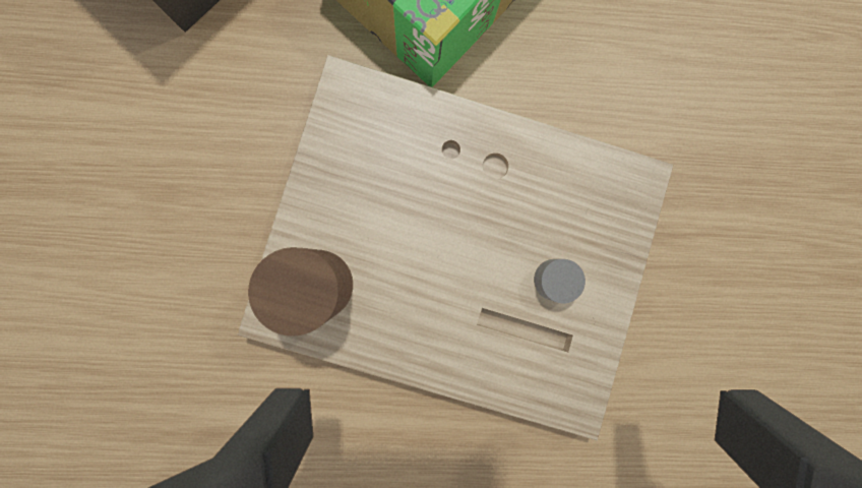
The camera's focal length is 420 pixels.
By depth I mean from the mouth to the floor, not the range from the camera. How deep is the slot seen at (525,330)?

Roughly 0.6 centimetres.

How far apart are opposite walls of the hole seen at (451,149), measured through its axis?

Roughly 0.8 centimetres.

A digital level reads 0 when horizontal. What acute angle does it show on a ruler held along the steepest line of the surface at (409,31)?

Roughly 90 deg.

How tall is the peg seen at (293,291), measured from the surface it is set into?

Roughly 3.3 centimetres.

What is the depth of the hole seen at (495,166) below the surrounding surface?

Roughly 0.4 centimetres.

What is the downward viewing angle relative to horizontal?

Roughly 87 deg.

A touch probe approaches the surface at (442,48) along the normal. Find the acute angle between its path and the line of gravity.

Roughly 90 deg.

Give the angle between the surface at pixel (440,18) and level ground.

Roughly 0 deg.

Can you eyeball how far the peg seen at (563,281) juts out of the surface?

Roughly 1.0 centimetres.

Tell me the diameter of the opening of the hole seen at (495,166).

Roughly 1.1 centimetres.

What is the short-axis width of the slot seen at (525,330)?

Roughly 0.7 centimetres.

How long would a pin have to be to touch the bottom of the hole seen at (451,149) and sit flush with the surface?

Roughly 0.6 centimetres.

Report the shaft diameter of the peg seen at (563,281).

Roughly 1.7 centimetres.

